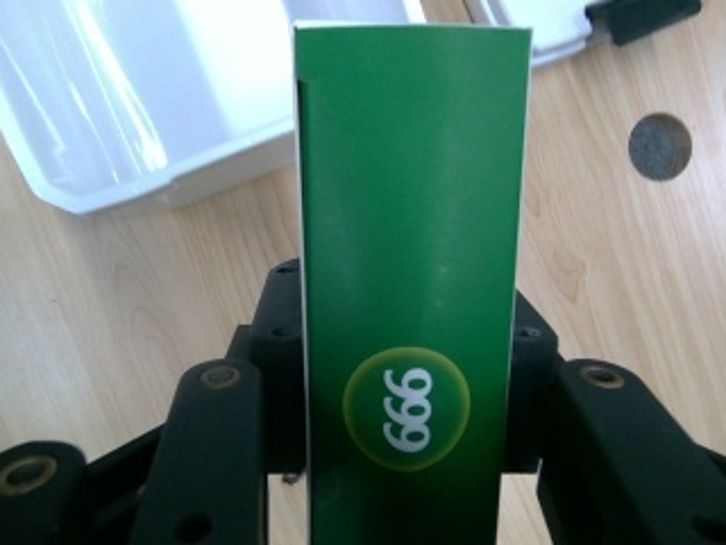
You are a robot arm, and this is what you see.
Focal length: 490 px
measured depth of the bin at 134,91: 31.2 centimetres
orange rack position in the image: not in frame
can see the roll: no
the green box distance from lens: 6.8 centimetres
